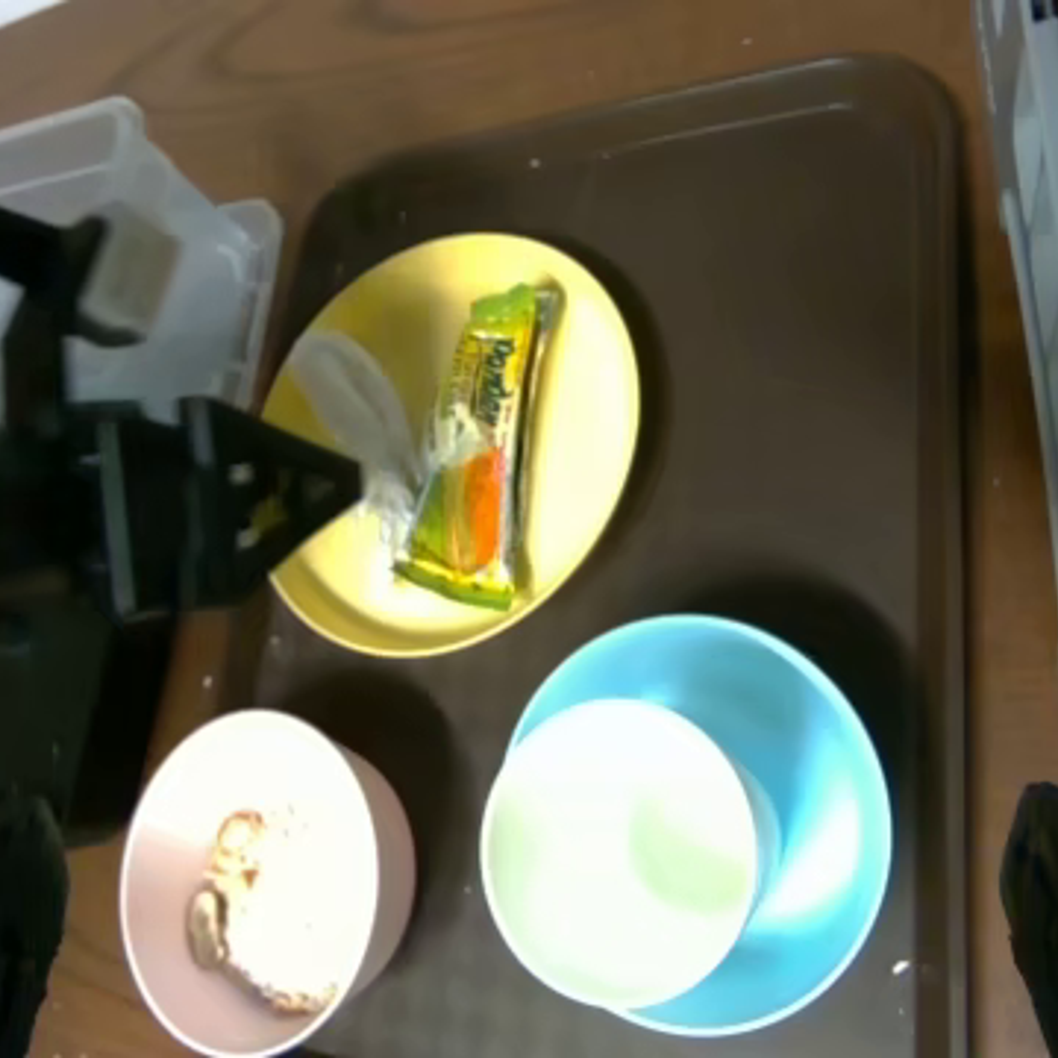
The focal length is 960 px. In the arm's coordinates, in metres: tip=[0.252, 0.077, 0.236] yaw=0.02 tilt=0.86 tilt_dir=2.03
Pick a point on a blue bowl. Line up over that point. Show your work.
Blue bowl: pixel (703, 665)
Going straight down, the gripper lands at: (850, 863)
Gap right in the image: about -0.040 m
Gap up in the image: about 0.062 m
Image right, in the arm's axes = (cos(yaw), sin(yaw)) = (cos(0.02), sin(0.02)) = (1.000, 0.020)
Image up, in the arm's axes = (-sin(yaw), cos(yaw)) = (-0.020, 1.000)
Move = gap right * image right + gap up * image up = -0.040 * (1.000, 0.020) + 0.062 * (-0.020, 1.000) = (-0.041, 0.061) m
New position = tip + move = (0.252, 0.077) + (-0.041, 0.061) = (0.211, 0.138) m
Length of the move = sqrt((-0.041)^2 + 0.061^2) = 0.073 m
Lined up before the move (within 0.02 m)? 0.073 >= 0.02, so no
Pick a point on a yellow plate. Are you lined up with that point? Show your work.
Yellow plate: pixel (401, 310)
Going straight down, the gripper lands at: (850, 863)
Gap right in the image: about -0.172 m
Gap up in the image: about 0.236 m
Image right, in the arm's axes = (cos(yaw), sin(yaw)) = (cos(0.02), sin(0.02)) = (1.000, 0.020)
Image up, in the arm's axes = (-sin(yaw), cos(yaw)) = (-0.020, 1.000)
Move = gap right * image right + gap up * image up = -0.172 * (1.000, 0.020) + 0.236 * (-0.020, 1.000) = (-0.177, 0.233) m
New position = tip + move = (0.252, 0.077) + (-0.177, 0.233) = (0.075, 0.310) m
Length of the move = sqrt((-0.177)^2 + 0.233^2) = 0.293 m
Lined up (within 0.02 m)? 0.293 >= 0.02, so no
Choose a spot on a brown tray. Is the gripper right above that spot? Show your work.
Brown tray: pixel (747, 195)
Going straight down, the gripper lands at: (850, 863)
Gap right in the image: about -0.015 m
Gap up in the image: about 0.253 m
Image right, in the arm's axes = (cos(yaw), sin(yaw)) = (cos(0.02), sin(0.02)) = (1.000, 0.020)
Image up, in the arm's axes = (-sin(yaw), cos(yaw)) = (-0.020, 1.000)
Move = gap right * image right + gap up * image up = -0.015 * (1.000, 0.020) + 0.253 * (-0.020, 1.000) = (-0.020, 0.253) m
New position = tip + move = (0.252, 0.077) + (-0.020, 0.253) = (0.232, 0.330) m
Length of the move = sqrt((-0.020)^2 + 0.253^2) = 0.254 m
Lined up (within 0.02 m)? 0.254 >= 0.02, so no
